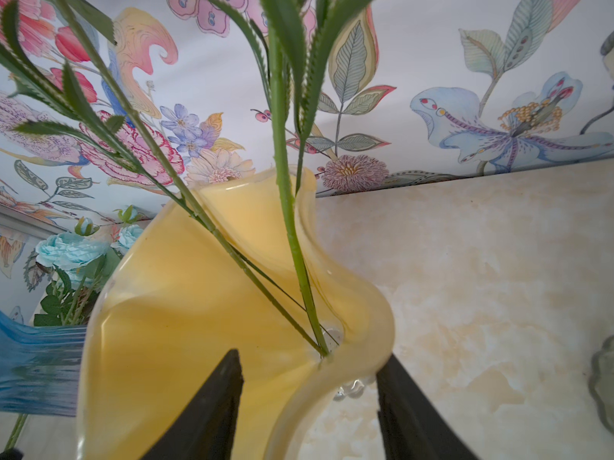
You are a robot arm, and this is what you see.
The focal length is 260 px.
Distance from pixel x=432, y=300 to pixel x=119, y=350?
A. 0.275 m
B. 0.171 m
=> A
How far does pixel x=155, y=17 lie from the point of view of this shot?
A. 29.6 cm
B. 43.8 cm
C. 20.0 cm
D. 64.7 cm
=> C
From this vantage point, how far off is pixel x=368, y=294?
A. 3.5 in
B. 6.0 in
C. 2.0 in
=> A
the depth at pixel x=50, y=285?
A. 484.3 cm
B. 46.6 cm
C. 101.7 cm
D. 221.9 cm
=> B
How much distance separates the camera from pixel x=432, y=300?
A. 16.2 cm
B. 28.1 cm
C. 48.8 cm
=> B
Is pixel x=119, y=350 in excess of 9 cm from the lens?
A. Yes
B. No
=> A
